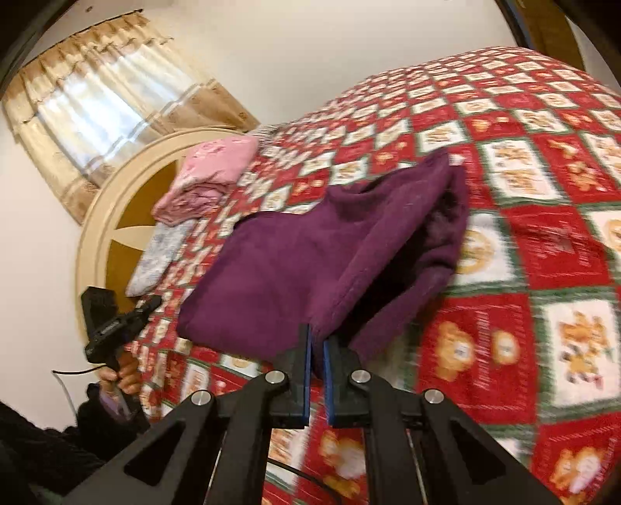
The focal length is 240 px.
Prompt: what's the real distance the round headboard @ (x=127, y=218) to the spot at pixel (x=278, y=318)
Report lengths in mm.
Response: Straight line: 1181 millimeters.

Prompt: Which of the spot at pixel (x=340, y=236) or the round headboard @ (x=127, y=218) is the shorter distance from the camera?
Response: Looks like the spot at pixel (x=340, y=236).

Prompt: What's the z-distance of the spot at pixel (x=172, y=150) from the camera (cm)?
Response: 112.9 centimeters, roughly.

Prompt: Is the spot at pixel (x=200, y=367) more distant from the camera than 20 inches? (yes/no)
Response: No

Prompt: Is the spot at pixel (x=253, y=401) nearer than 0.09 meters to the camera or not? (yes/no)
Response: Yes

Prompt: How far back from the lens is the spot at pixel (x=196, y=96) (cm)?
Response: 123.1 centimeters from the camera.

